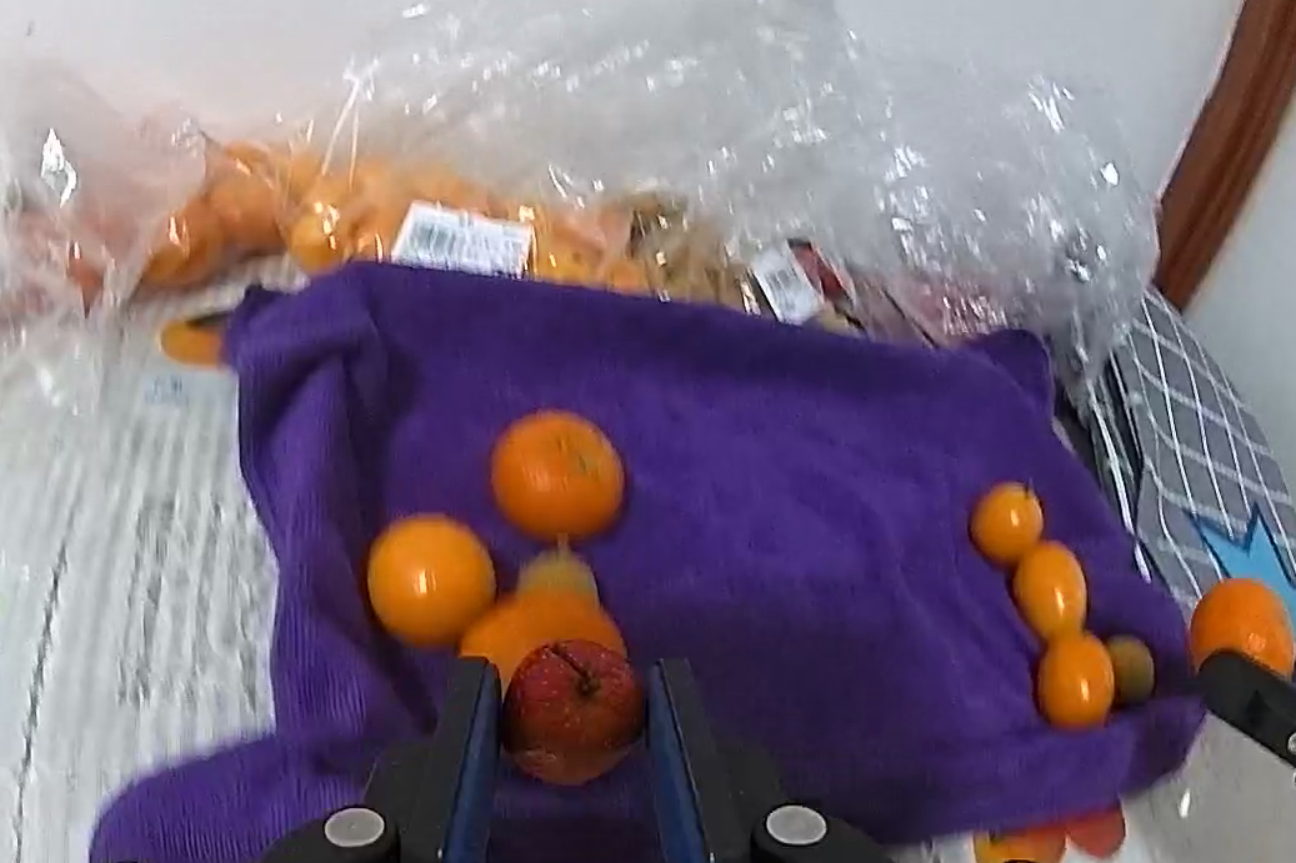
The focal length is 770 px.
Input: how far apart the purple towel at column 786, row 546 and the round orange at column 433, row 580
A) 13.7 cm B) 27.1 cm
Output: A
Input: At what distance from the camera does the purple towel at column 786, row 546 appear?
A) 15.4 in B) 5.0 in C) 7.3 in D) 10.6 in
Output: D
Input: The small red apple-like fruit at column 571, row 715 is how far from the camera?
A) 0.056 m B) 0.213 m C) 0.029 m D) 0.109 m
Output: D
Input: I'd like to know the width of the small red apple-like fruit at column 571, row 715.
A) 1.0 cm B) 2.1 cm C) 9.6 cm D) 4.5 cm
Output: B
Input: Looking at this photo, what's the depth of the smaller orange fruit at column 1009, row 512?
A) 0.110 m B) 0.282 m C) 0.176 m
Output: B
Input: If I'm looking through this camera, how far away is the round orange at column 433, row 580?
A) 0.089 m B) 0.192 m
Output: B
